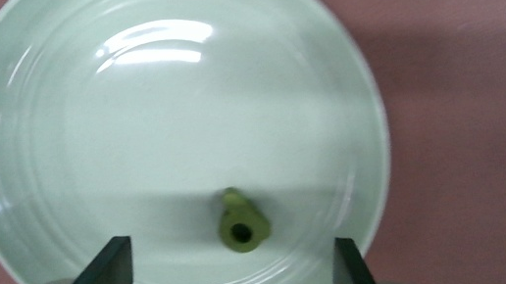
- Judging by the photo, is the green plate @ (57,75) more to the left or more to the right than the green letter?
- left
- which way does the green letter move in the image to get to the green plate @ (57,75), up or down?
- up
